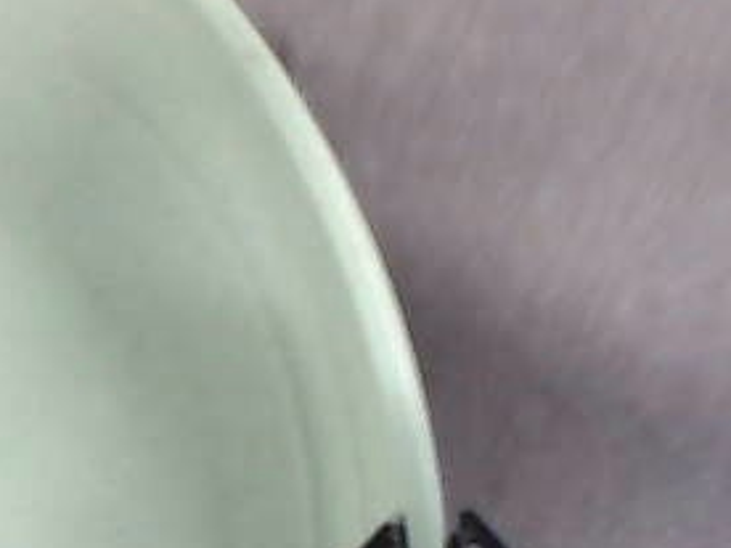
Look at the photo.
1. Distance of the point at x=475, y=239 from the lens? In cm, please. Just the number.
29.8
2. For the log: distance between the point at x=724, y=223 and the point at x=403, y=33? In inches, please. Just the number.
3.8
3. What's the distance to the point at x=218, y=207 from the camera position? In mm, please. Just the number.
147
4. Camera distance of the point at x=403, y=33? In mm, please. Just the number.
316
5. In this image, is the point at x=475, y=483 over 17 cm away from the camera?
Yes
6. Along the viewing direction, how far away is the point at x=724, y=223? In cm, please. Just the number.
28.1
